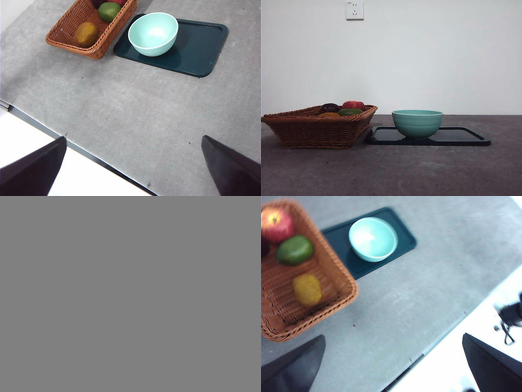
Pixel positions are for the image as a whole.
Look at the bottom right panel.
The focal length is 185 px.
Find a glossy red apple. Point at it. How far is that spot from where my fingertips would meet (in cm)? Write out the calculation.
Where the fingertips would meet: pixel (396, 338), depth: about 12.3 cm
Glossy red apple: pixel (277, 224), depth: about 39.0 cm
Ahead = object depth - fingertip depth = 39.0 - 12.3 = 26.7 cm
Right of the fingertips: about -24.8 cm
Down from the fingertips: about -17.7 cm
Straight-line distance = sqrt(ahead^2 + right^2 + down^2) = sqrt(26.7^2 + (-24.8)^2 + (-17.7)^2) = 40.5 cm
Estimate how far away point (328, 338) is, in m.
0.411
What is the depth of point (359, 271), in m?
0.491
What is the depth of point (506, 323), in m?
0.552
